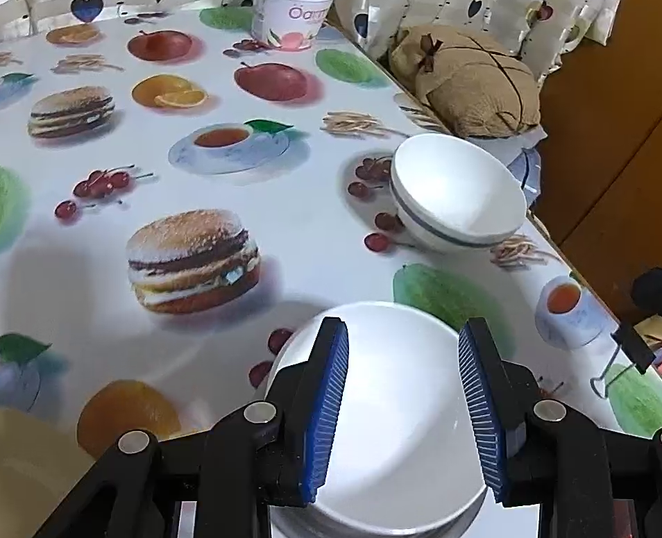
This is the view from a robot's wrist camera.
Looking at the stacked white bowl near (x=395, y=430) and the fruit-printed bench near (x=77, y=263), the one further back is the fruit-printed bench.
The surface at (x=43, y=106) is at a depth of 0.335 meters.
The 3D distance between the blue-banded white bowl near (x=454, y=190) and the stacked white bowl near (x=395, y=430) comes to 0.224 meters.
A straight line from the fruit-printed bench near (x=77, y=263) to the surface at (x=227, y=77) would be 0.270 meters long.
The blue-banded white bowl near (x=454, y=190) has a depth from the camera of 0.358 meters.
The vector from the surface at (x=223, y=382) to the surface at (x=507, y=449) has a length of 0.202 meters.
